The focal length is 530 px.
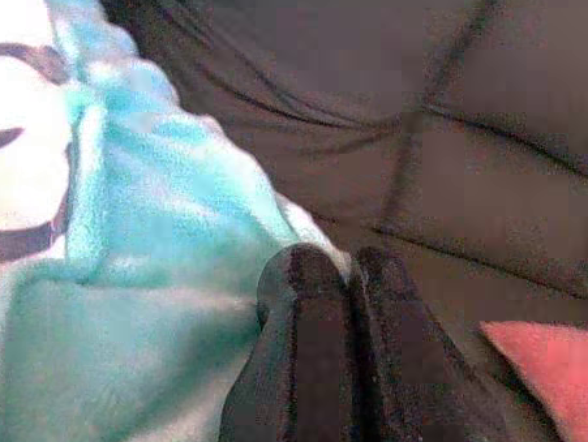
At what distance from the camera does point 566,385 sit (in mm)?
656

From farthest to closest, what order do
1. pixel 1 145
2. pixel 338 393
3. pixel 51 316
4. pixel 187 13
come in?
1. pixel 187 13
2. pixel 1 145
3. pixel 51 316
4. pixel 338 393

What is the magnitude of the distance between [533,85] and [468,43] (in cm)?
14.1

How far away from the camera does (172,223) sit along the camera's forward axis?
11.6cm

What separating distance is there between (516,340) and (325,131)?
397 mm

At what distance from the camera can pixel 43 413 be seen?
72mm

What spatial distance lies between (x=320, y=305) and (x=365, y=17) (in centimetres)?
68.4

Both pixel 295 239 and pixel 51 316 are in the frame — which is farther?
pixel 295 239

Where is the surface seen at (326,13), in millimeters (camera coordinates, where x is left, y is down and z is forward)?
(-42, -262, 673)

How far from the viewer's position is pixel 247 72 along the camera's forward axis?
0.676 m

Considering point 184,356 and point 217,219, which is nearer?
point 184,356

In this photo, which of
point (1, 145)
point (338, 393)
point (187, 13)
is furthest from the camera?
point (187, 13)

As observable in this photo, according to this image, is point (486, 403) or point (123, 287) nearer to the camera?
point (486, 403)

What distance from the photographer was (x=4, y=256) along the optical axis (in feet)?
0.286

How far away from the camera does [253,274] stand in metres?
0.111

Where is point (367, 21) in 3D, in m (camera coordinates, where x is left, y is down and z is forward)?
(-0.096, -0.262, 0.697)

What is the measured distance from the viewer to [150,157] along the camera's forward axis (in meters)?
0.125

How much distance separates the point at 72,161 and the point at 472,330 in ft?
2.410

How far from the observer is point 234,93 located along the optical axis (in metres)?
0.678

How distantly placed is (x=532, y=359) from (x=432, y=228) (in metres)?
0.283

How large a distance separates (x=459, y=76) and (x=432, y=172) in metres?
0.161

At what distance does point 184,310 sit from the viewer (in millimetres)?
98

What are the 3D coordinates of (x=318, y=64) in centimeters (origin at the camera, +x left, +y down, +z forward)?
(-3.3, -20.7, 70.5)
